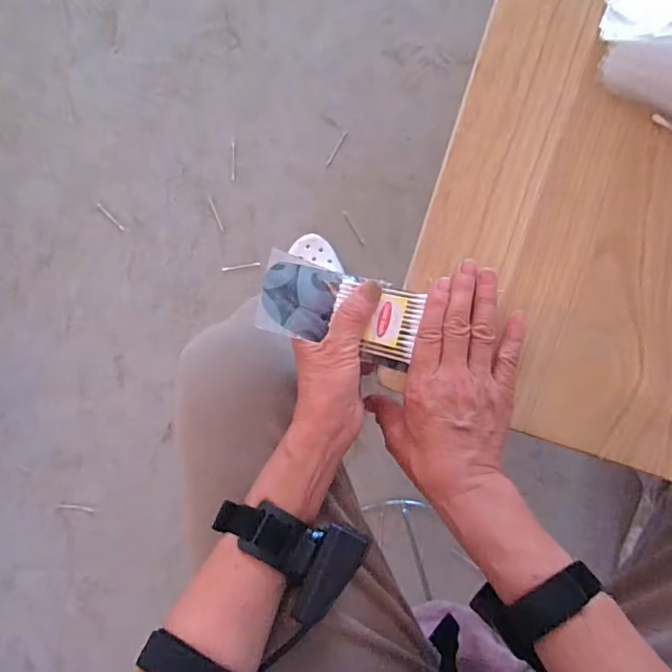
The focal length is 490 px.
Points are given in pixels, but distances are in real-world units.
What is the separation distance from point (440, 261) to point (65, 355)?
0.803m

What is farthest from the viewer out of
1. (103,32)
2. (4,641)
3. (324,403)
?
(103,32)

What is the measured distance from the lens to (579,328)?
38.7 centimetres

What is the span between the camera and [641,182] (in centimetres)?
39.8

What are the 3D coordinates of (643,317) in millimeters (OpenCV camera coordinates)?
(240, -13, 386)

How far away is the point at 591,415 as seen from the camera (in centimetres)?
38.2

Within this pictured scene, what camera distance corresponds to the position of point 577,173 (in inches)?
15.68

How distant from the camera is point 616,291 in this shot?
0.388m

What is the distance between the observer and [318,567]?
337 millimetres

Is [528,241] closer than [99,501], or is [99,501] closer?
[528,241]

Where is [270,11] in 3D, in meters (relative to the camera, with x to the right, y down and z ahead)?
(-0.126, -0.614, 0.962)

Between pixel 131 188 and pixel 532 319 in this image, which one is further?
pixel 131 188

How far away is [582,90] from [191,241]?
0.719m

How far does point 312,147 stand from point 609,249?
0.671 meters

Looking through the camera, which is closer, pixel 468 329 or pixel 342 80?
pixel 468 329

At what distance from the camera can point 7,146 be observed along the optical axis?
957mm

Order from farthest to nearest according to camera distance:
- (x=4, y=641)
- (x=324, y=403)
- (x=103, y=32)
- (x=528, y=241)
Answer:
(x=103, y=32) → (x=4, y=641) → (x=528, y=241) → (x=324, y=403)

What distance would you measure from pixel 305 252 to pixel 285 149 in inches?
8.78

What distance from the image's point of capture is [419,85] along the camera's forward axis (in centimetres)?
93.7

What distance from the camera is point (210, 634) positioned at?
0.974 ft

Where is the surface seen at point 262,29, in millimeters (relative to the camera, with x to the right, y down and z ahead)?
(-140, -581, 960)

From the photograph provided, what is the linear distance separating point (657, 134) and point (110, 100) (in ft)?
3.105

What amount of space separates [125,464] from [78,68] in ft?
2.553
